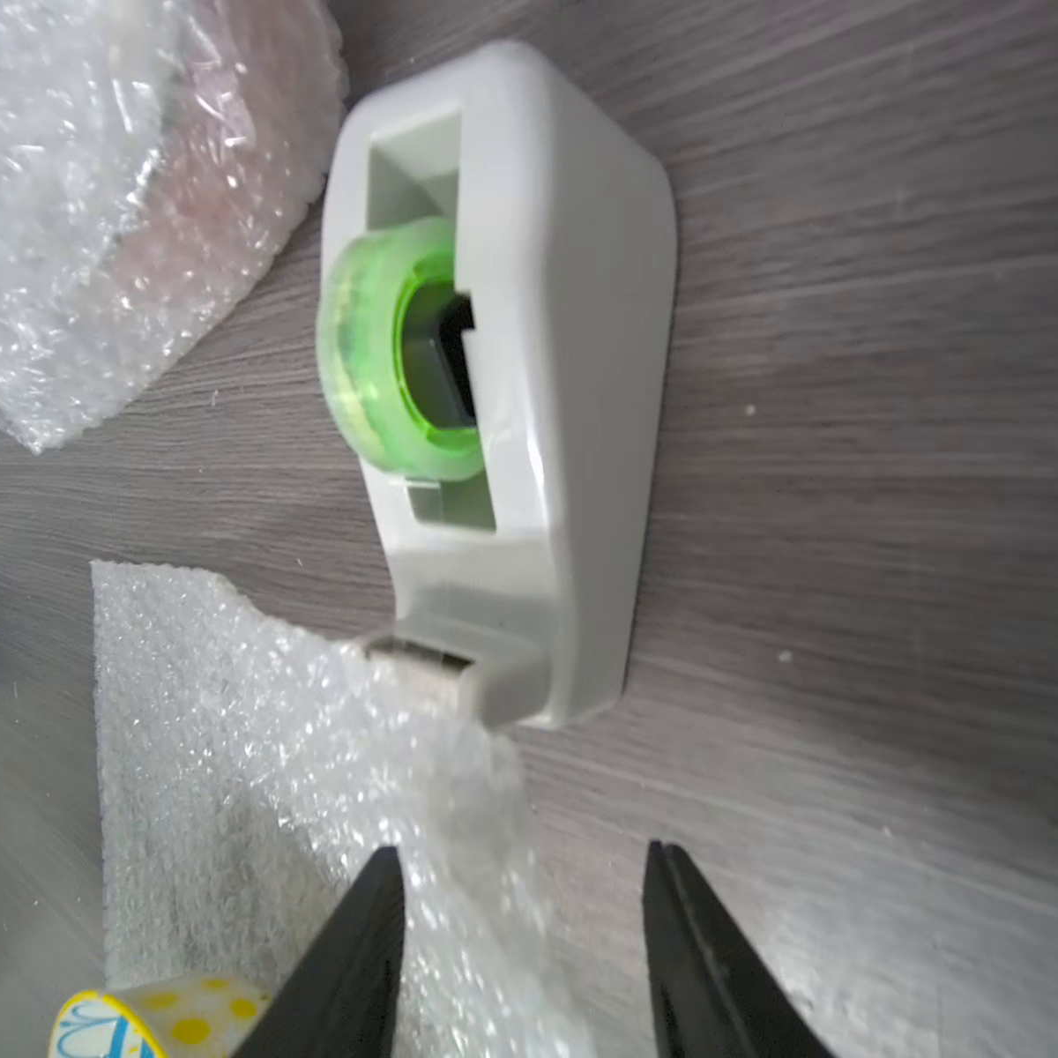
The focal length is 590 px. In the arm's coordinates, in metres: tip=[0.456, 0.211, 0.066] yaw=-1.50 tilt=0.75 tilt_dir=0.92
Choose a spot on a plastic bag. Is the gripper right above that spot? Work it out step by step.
Plastic bag: at (118, 174)
Spot straight below the gripper: (665, 776)
Error right in the picture ≈ -0.096 m
Error up in the picture ≈ 0.122 m
Picture right, in the arm's axes = (cos(yaw), sin(yaw)) = (cos(-1.50), sin(-1.50)) = (0.071, -0.997)
Picture up, in the arm's axes = (-sin(yaw), cos(yaw)) = (0.997, 0.071)
Move = error right × picture right + error up × picture up = -0.096 × (0.071, -0.997) + 0.122 × (0.997, 0.071) = (0.115, 0.104) m
Goal = tip + move = (0.456, 0.211) + (0.115, 0.104) = (0.571, 0.315) m
Distance to move = √(0.115² + 0.104²) = 0.155 m
Lined up (within 0.02 m)? 0.155 ≥ 0.02, so no
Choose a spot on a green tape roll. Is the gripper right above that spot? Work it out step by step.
Green tape roll: at (394, 270)
Spot straight below the gripper: (665, 776)
Error right in the picture ≈ -0.026 m
Error up in the picture ≈ 0.092 m
Picture right, in the arm's axes = (cos(yaw), sin(yaw)) = (cos(-1.50), sin(-1.50)) = (0.071, -0.997)
Picture up, in the arm's axes = (-sin(yaw), cos(yaw)) = (0.997, 0.071)
Move = error right × picture right + error up × picture up = -0.026 × (0.071, -0.997) + 0.092 × (0.997, 0.071) = (0.090, 0.032) m
Goal = tip + move = (0.456, 0.211) + (0.090, 0.032) = (0.546, 0.243) m
Distance to move = √(0.090² + 0.032²) = 0.096 m
Lined up (within 0.02 m)? 0.096 ≥ 0.02, so no
